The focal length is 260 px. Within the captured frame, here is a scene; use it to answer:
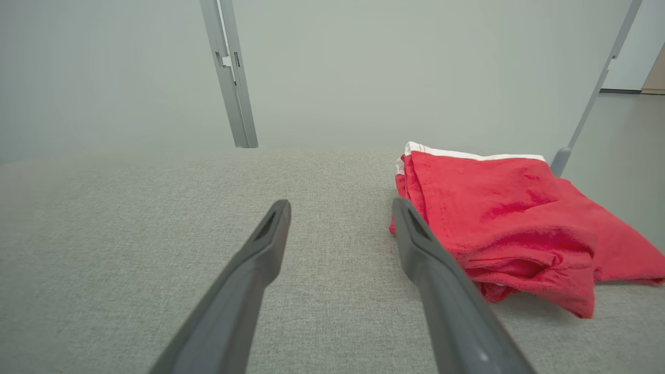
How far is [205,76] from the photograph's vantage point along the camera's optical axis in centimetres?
68.9

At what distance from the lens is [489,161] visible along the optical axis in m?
0.269

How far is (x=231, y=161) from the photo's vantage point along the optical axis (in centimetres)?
41.6

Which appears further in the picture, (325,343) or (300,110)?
(300,110)

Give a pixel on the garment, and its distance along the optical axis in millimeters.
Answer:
[509, 218], 209 millimeters

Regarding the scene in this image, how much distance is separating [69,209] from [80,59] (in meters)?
0.642

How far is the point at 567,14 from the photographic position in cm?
58.1

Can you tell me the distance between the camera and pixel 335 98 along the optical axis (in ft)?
2.332

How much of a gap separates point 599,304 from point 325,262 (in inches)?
9.31

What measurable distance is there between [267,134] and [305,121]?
12.6cm

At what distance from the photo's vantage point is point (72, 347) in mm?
180

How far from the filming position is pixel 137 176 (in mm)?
374

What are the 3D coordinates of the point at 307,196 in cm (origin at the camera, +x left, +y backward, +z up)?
(3.0, -32.3, -0.9)

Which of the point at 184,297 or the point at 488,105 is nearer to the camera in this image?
the point at 184,297

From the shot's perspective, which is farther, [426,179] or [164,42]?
[164,42]

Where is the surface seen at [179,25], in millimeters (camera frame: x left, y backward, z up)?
(381, -623, 410)

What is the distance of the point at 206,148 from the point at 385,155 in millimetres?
613

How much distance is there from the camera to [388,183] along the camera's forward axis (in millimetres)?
348
